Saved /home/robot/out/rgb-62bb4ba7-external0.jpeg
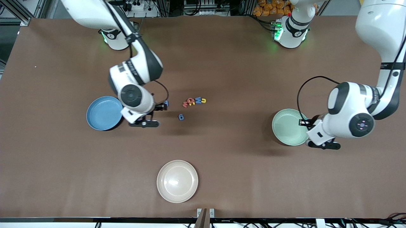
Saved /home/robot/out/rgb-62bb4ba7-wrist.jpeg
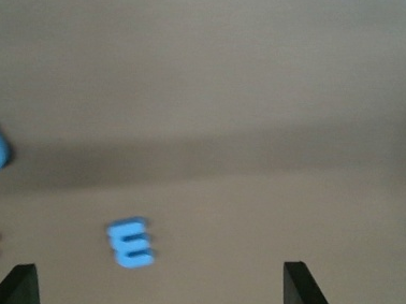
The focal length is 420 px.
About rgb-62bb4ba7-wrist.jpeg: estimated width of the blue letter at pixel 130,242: 3 centimeters
